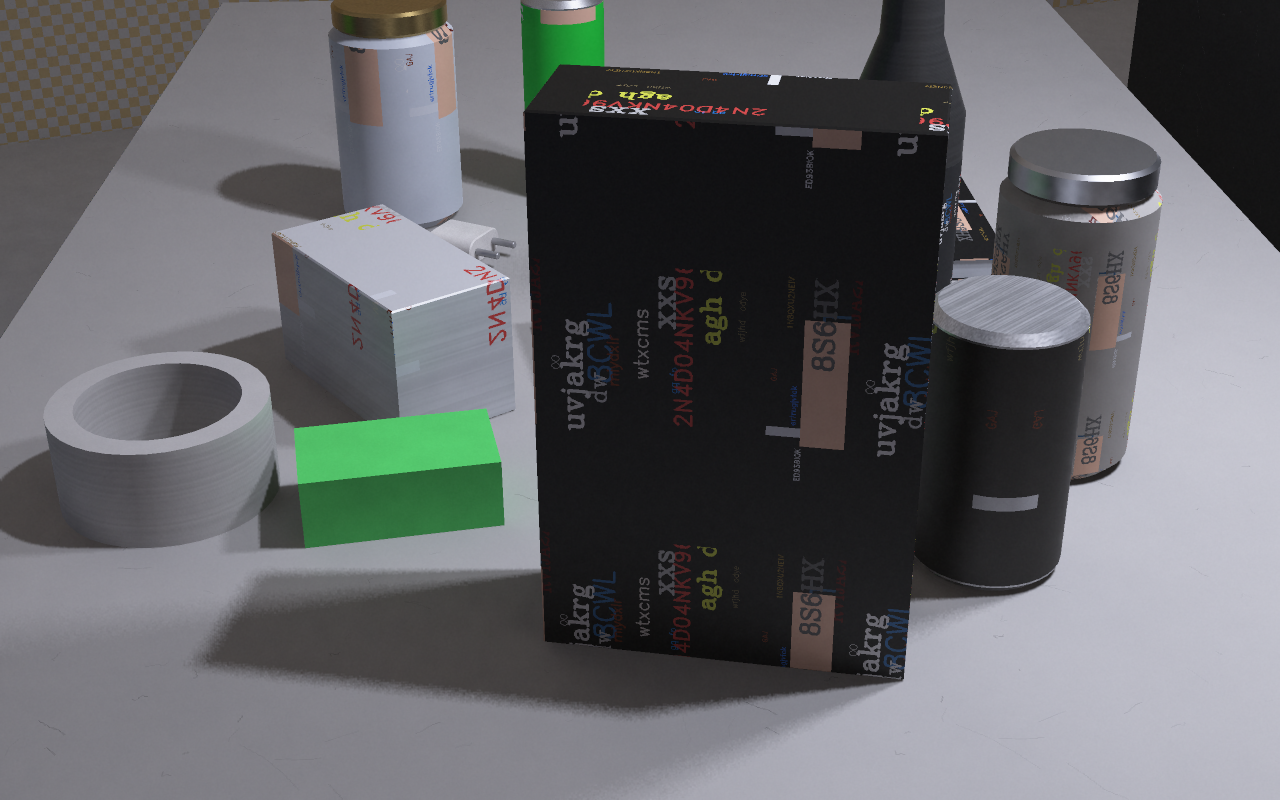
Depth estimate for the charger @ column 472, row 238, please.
~104.6 centimetres.
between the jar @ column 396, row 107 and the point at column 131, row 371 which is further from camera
The jar @ column 396, row 107.
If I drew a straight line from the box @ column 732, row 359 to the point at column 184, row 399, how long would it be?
~32.8 centimetres.
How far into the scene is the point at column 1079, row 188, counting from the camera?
~75.1 centimetres.
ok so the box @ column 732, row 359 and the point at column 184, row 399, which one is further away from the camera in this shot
The point at column 184, row 399.
